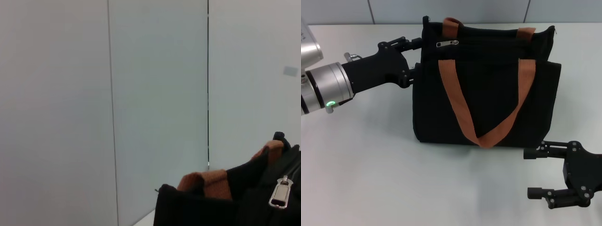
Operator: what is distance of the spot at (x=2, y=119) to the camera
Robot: 44.7cm
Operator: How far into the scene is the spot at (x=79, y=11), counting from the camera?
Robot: 54.5cm
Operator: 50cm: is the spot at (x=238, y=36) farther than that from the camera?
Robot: yes
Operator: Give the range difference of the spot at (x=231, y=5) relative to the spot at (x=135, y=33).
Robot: 15.7cm
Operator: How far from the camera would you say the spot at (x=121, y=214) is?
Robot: 65.9cm
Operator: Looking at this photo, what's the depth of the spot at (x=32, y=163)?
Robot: 48.7cm
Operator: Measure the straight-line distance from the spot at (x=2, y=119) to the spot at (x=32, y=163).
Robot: 8.4cm
